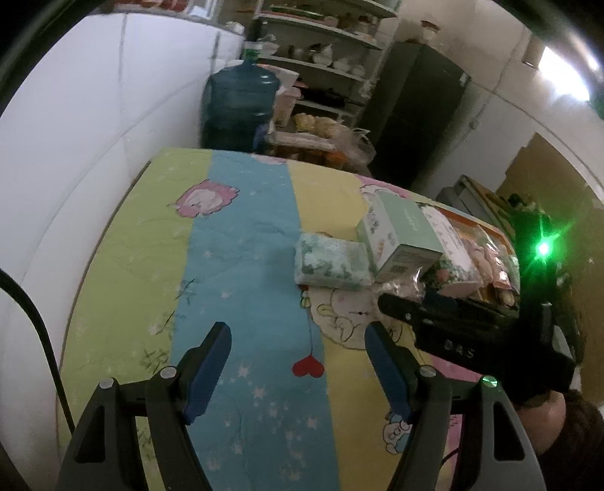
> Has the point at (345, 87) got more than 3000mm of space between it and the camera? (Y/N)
N
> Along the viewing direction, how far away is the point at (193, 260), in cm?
roughly 21.5cm
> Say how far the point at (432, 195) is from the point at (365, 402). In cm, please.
roughly 226.7cm
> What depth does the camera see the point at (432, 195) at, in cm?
roughly 191.1cm
